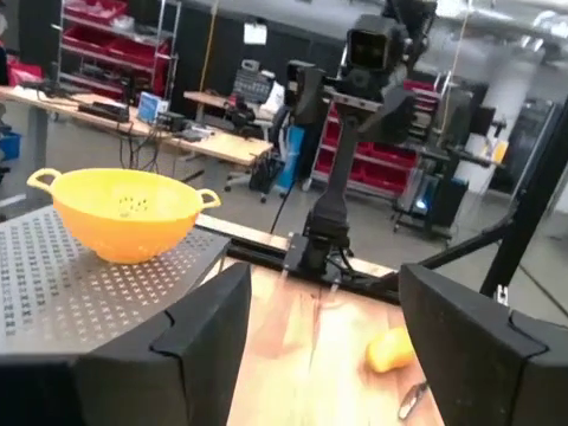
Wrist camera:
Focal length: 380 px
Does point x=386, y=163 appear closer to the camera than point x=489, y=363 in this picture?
No.

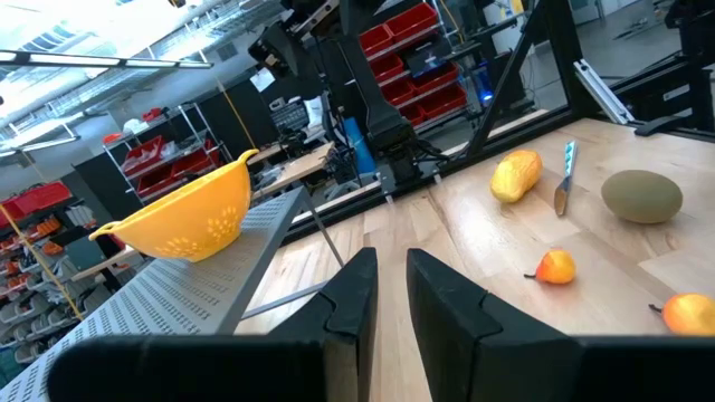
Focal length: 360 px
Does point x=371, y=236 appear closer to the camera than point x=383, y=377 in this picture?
No.

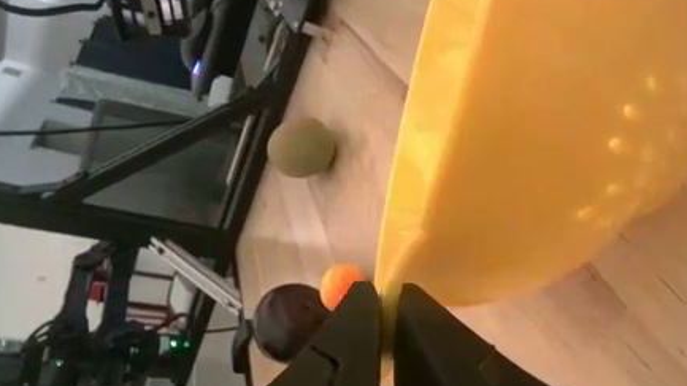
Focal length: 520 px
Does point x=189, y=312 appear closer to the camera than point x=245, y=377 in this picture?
No.

